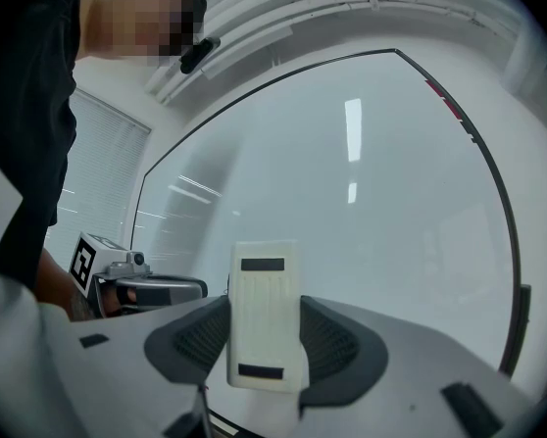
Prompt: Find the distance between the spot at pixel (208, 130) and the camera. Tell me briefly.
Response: The camera is separated from the spot at pixel (208, 130) by 41.9 centimetres.

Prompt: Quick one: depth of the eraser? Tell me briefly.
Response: The eraser appears at a camera distance of 8.8 centimetres.

